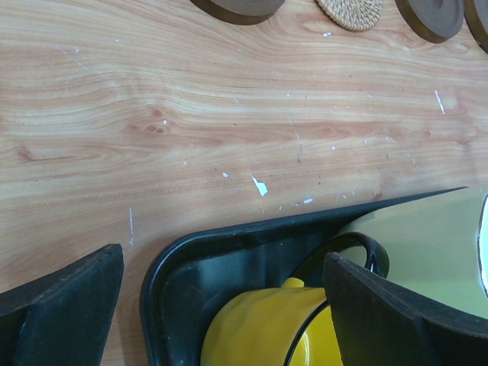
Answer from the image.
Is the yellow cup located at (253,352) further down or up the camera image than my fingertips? down
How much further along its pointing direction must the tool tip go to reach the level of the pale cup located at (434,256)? 1.4 centimetres
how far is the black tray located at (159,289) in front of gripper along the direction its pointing 1.0 centimetres
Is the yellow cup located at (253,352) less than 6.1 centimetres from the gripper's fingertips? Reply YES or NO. YES
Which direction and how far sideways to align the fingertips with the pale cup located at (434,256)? right: 10.6 centimetres
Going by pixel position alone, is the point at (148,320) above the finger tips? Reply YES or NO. NO
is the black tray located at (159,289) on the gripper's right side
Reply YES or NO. NO
